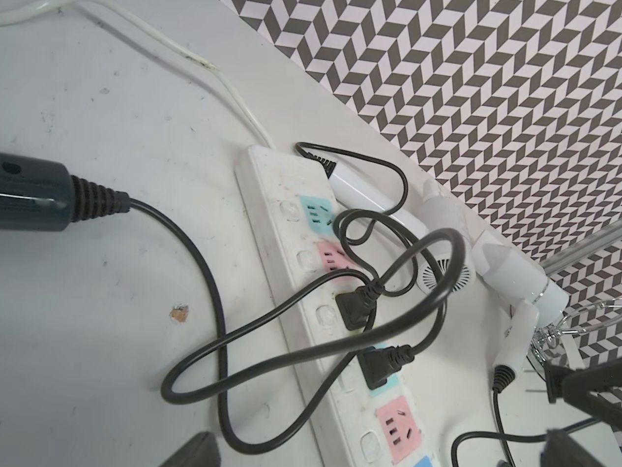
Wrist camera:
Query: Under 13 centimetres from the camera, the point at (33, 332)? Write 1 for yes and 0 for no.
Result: 0
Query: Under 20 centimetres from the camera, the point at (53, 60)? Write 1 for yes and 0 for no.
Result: 0
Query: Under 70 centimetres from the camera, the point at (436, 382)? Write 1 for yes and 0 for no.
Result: 1
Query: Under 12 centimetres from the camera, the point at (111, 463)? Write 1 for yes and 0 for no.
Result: 0
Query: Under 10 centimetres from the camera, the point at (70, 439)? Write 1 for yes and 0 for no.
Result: 0
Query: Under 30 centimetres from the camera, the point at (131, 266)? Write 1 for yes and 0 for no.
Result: 1
